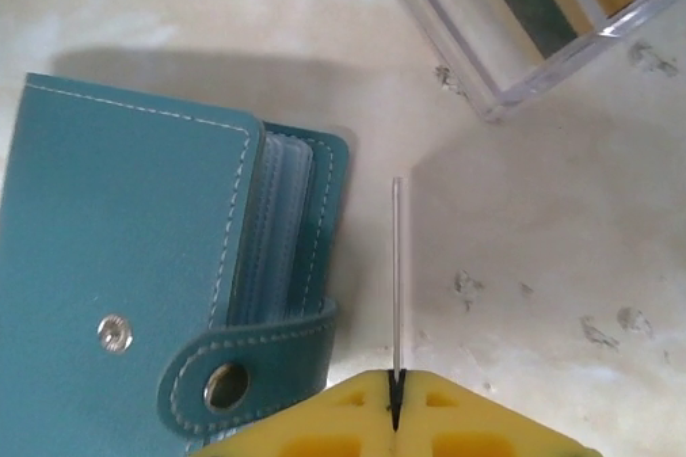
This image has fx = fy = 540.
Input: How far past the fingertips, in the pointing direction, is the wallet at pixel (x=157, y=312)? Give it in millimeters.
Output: 20 millimeters
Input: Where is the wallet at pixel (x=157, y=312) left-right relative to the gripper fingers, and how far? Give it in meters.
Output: 0.050 meters to the left
